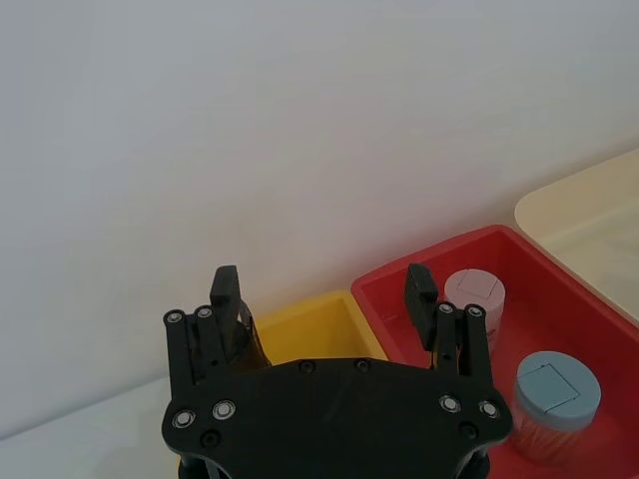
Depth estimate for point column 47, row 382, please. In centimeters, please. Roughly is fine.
40 centimeters
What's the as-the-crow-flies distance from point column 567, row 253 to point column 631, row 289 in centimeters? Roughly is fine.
7 centimeters
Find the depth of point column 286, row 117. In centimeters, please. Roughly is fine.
32 centimeters
